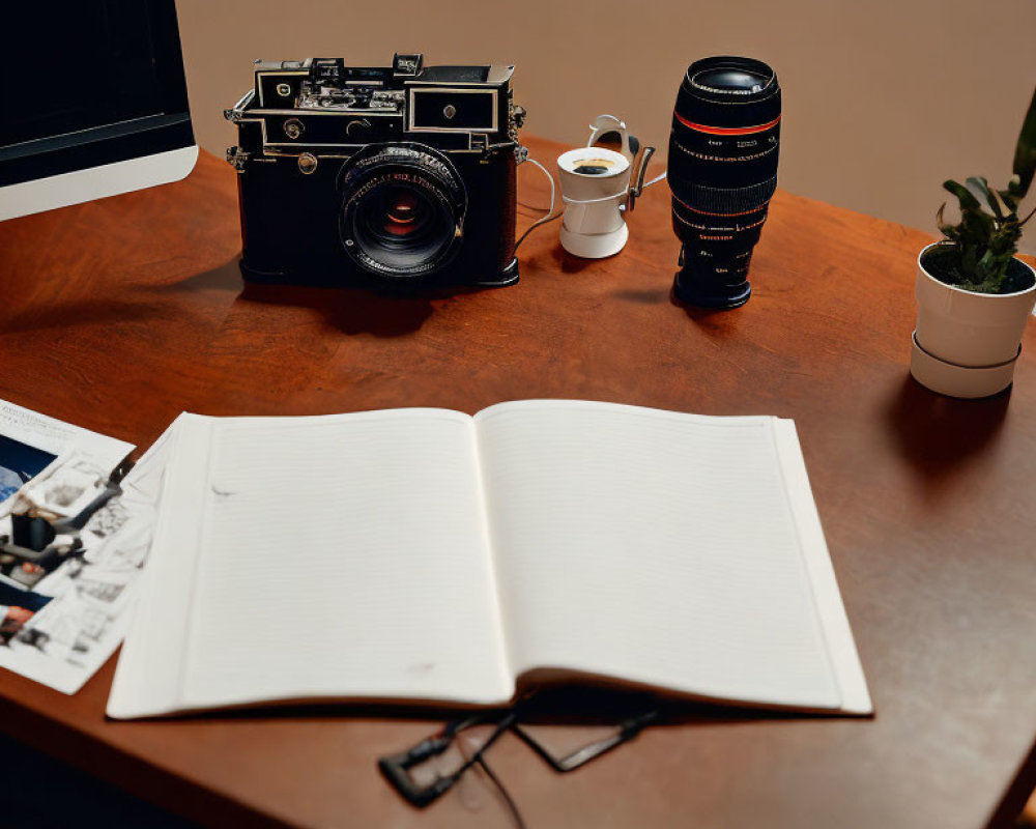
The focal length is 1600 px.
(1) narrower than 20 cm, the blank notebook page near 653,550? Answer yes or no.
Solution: Yes.
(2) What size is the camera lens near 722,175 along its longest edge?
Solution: Approximately 16.2 cm.
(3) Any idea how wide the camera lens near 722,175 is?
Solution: Approximately 7.0 cm.
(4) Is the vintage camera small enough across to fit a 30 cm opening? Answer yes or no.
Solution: Yes.
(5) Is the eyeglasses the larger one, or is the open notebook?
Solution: The open notebook.
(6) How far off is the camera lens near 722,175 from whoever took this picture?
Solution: Approximately 103.9 cm.
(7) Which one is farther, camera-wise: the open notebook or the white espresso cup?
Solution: The white espresso cup.
